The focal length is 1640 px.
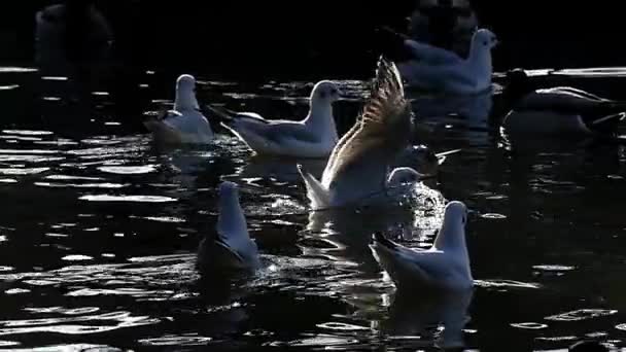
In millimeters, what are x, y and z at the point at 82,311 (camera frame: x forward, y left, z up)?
(9797, 1375, -809)

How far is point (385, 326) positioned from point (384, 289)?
0.96 meters

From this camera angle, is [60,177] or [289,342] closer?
[289,342]

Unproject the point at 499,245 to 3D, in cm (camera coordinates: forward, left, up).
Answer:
(1198, -137, -51)

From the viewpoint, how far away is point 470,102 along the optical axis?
68.4 feet

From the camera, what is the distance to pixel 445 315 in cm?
992

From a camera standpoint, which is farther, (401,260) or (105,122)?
(105,122)

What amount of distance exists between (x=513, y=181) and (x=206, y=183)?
276 centimetres

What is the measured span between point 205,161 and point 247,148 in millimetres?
975

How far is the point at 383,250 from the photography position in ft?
32.9

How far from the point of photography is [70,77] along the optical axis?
22.1m

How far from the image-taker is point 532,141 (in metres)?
17.9

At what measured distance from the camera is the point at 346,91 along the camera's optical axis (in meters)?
21.1

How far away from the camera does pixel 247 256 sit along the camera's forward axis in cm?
1082

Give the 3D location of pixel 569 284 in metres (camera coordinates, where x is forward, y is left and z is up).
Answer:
(10.73, -1.68, -0.71)

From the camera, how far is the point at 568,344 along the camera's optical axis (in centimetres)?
920

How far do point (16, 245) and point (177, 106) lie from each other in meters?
5.53

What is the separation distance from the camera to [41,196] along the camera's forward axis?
13.6 metres

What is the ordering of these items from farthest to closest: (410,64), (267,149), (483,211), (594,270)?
1. (410,64)
2. (267,149)
3. (483,211)
4. (594,270)

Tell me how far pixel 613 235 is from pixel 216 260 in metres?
3.34

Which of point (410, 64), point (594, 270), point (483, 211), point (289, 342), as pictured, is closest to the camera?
point (289, 342)

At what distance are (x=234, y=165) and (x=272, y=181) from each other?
3.30ft

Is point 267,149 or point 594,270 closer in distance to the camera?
point 594,270
